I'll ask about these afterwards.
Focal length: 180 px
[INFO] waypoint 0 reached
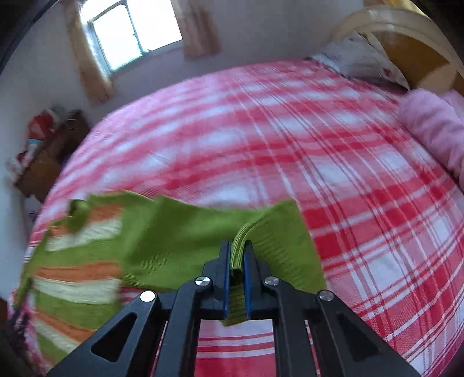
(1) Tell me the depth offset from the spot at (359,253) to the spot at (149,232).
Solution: The difference in camera distance, the spot at (149,232) minus the spot at (359,253), is 6.5 cm.
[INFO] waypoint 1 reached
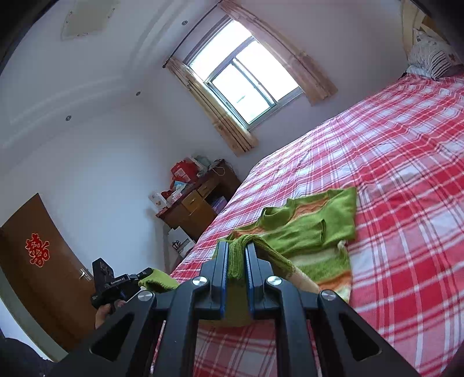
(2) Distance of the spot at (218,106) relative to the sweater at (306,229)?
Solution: The vector from the sweater at (306,229) to the spot at (218,106) has a length of 224.2 cm.
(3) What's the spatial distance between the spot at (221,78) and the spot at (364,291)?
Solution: distance from the spot at (221,78) to the spot at (364,291) is roughly 265.8 cm
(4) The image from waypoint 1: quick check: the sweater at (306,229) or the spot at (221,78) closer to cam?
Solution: In the comparison between the sweater at (306,229) and the spot at (221,78), the closer to the camera is the sweater at (306,229).
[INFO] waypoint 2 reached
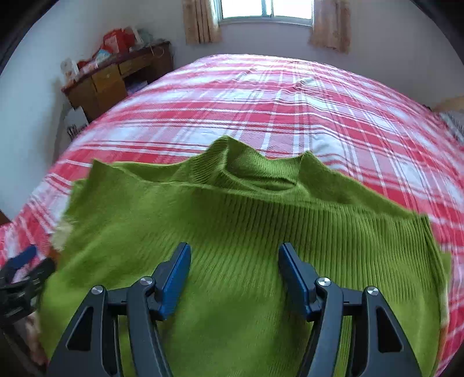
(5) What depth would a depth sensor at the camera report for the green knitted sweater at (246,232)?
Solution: In camera coordinates, the green knitted sweater at (246,232) has a depth of 13.1 cm.
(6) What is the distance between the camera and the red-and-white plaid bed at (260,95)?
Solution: Seen from the camera, the red-and-white plaid bed at (260,95) lies at a depth of 31.9 cm.
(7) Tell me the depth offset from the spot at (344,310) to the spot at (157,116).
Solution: The distance from the camera to the spot at (157,116) exceeds that to the spot at (344,310) by 23.5 cm.
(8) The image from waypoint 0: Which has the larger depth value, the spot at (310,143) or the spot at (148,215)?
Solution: Of the two, the spot at (310,143) and the spot at (148,215), the farther is the spot at (310,143).
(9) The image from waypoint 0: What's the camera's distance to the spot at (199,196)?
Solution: The spot at (199,196) appears at a camera distance of 28.4 cm.
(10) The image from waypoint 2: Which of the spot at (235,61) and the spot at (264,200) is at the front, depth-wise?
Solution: Of the spot at (235,61) and the spot at (264,200), the shallower in depth is the spot at (264,200).
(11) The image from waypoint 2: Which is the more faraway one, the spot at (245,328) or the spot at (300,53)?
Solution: Between the spot at (245,328) and the spot at (300,53), the greater distance from the camera belongs to the spot at (300,53).
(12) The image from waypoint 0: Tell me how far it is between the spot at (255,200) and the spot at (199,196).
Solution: The direct distance between the spot at (255,200) and the spot at (199,196) works out to 9.1 cm.
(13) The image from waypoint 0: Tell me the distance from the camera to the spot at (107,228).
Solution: The z-distance from the camera to the spot at (107,228) is 27.8 cm.
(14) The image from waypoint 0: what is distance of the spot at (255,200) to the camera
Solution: The depth of the spot at (255,200) is 25.6 cm.
